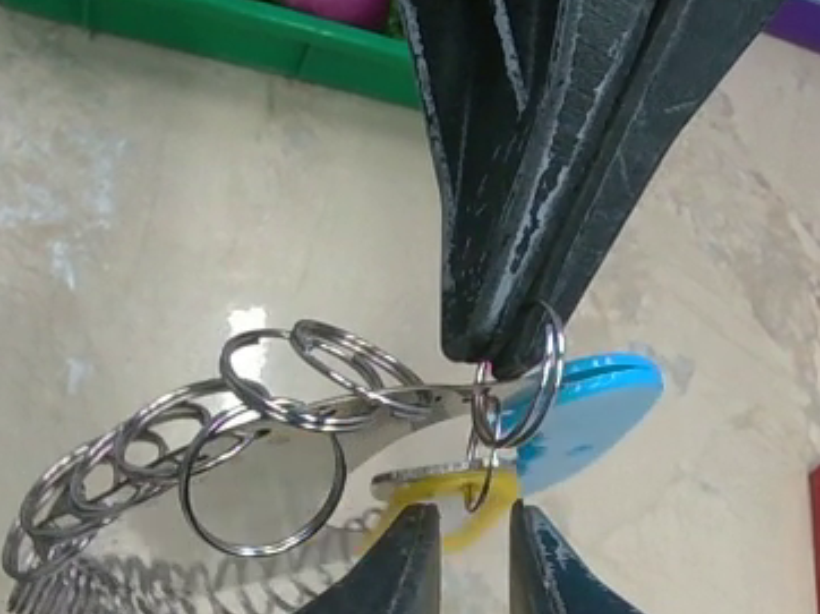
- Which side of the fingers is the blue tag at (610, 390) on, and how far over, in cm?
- Probably 2.4 centimeters to the right.
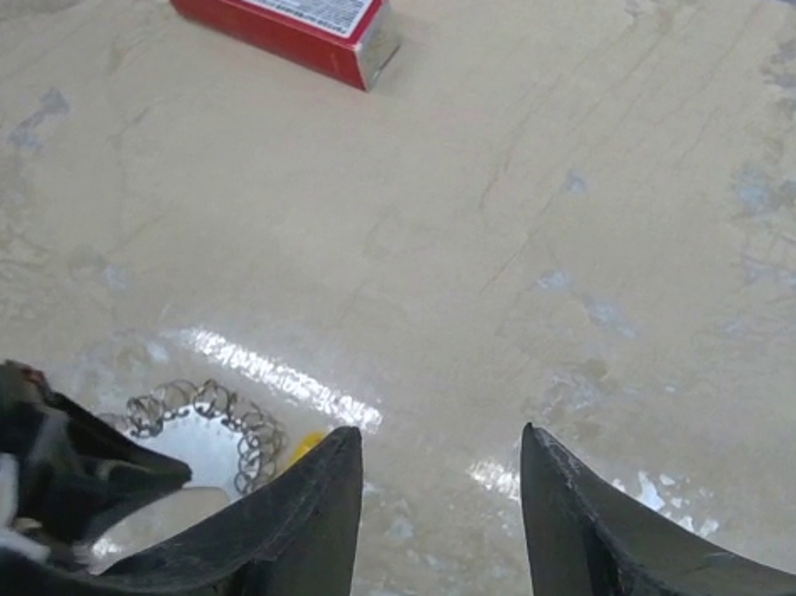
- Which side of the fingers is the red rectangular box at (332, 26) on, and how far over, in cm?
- Probably 7.6 centimeters to the left.
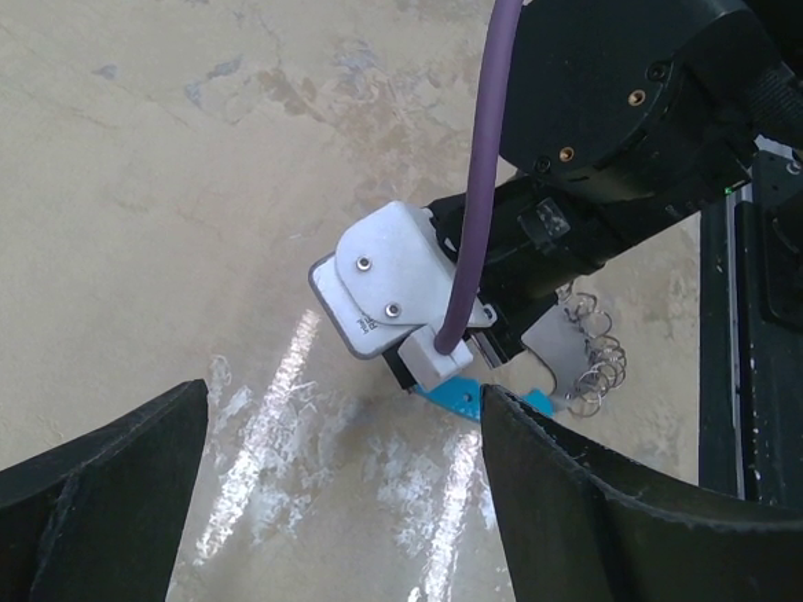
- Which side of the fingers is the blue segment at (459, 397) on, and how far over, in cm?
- Probably 6.7 centimeters to the right.
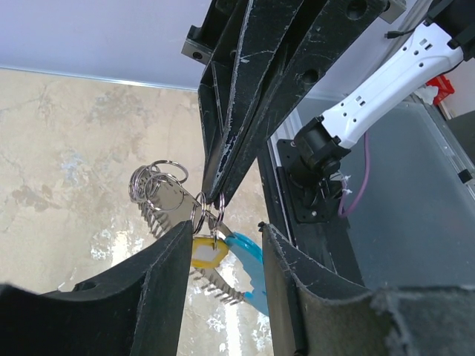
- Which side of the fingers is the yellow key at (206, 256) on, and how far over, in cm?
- Probably 1.3 centimeters to the left.
